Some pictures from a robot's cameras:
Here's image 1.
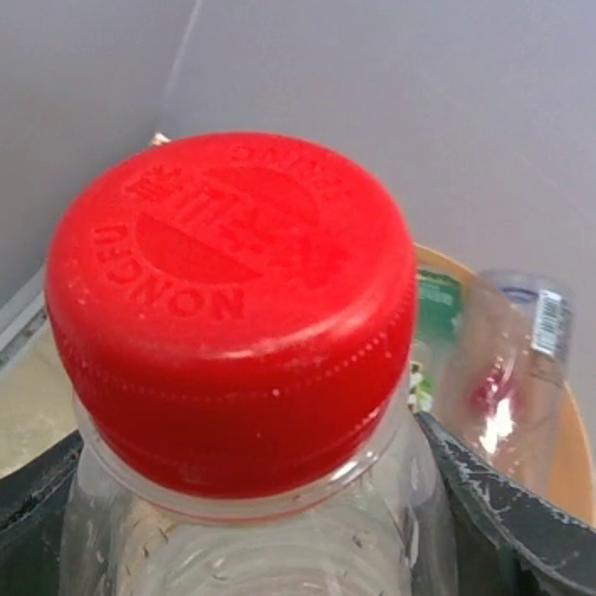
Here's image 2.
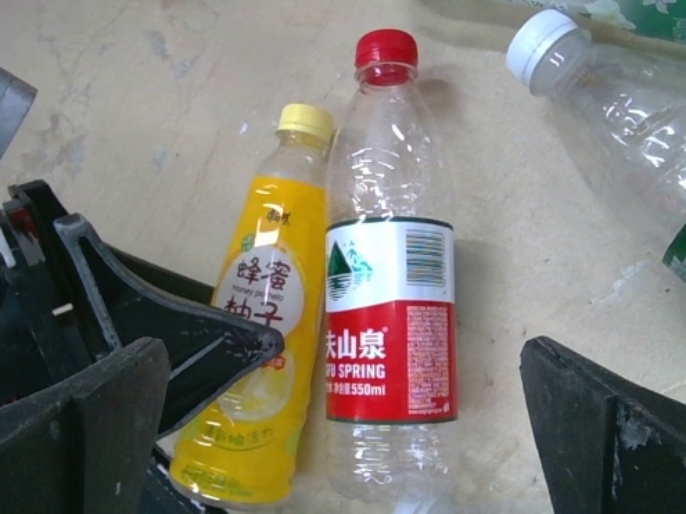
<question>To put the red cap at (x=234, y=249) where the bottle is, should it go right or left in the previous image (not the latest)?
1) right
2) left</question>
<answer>1) right</answer>
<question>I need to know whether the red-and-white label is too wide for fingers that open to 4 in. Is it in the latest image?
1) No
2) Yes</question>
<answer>1) No</answer>
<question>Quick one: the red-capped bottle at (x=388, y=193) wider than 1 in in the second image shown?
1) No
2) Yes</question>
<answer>2) Yes</answer>
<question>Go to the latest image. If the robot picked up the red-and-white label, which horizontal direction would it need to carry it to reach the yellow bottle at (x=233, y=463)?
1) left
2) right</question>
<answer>1) left</answer>
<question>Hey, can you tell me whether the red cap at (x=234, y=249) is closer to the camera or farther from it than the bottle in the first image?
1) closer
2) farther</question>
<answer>1) closer</answer>
